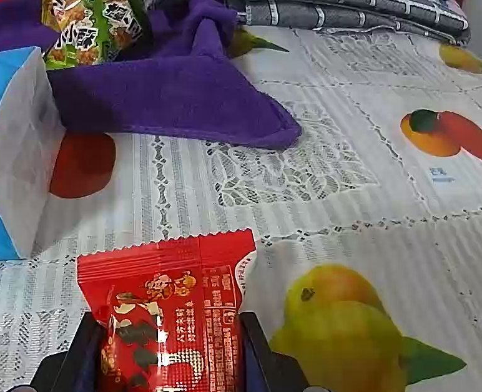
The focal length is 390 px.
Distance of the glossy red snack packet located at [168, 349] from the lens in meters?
Roughly 0.091m.
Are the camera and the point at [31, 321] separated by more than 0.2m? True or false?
false
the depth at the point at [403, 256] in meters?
Looks like 0.151m.
